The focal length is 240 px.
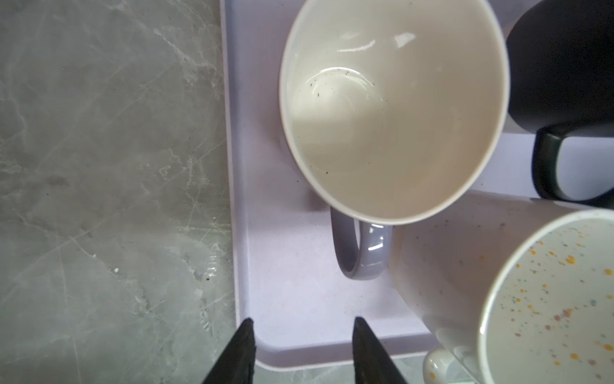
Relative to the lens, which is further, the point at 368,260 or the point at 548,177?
the point at 548,177

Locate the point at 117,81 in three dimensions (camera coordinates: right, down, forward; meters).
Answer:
(-0.119, -0.065, 0.152)

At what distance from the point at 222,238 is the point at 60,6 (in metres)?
0.162

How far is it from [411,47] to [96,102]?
0.607 ft

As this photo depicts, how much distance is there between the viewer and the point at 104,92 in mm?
152

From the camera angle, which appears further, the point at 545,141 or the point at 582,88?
the point at 545,141

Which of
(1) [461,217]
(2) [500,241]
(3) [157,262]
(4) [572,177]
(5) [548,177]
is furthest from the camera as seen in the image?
(4) [572,177]

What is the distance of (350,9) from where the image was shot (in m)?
0.101

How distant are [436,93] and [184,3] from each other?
0.516 feet

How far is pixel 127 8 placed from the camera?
0.487 ft

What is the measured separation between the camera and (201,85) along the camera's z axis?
159 millimetres

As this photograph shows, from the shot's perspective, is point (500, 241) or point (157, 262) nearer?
point (500, 241)

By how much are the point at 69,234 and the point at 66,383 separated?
0.102 meters

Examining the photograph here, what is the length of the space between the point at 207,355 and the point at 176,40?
0.677 ft

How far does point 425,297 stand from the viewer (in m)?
0.131

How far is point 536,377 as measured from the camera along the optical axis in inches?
4.93

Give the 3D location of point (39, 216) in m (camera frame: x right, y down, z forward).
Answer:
(-0.173, 0.015, 0.155)

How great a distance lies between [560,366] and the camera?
0.125 meters

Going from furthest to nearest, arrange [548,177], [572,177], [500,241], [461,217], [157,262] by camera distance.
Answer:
[572,177] → [157,262] → [548,177] → [461,217] → [500,241]

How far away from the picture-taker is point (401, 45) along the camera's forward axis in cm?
11.8

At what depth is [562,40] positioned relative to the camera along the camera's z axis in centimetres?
11.8

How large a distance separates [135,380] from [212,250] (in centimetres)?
10.8

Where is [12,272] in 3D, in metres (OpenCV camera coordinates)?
(-0.193, 0.050, 0.157)
